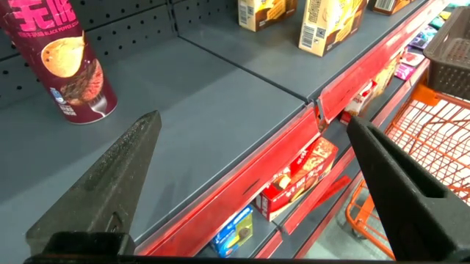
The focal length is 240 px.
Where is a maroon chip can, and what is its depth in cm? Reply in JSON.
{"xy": [40, 24], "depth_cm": 21.1}
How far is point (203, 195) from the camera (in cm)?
21.7
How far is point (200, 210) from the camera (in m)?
0.219
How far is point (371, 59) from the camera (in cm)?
37.4
